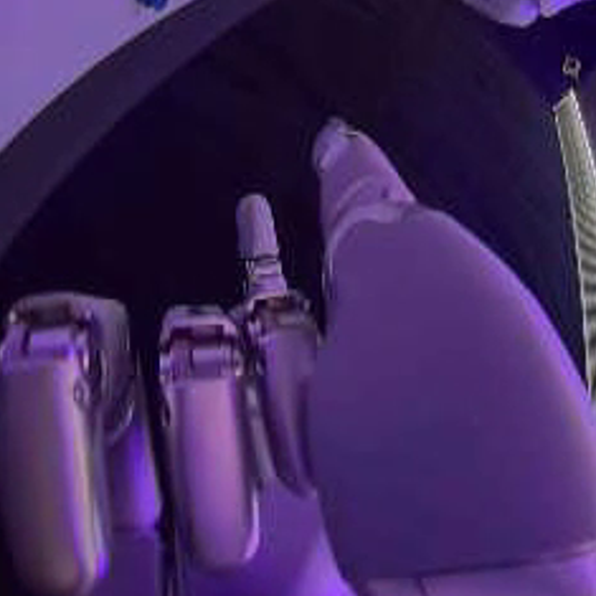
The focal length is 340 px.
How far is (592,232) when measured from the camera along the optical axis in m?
1.424

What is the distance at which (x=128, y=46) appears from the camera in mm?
271

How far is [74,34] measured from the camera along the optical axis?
185 millimetres

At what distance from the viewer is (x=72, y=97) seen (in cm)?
24.1

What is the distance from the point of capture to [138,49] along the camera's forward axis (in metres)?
0.288

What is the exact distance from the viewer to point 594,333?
1.201 meters

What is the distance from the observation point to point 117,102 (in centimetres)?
30.7

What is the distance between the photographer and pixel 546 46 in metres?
1.958
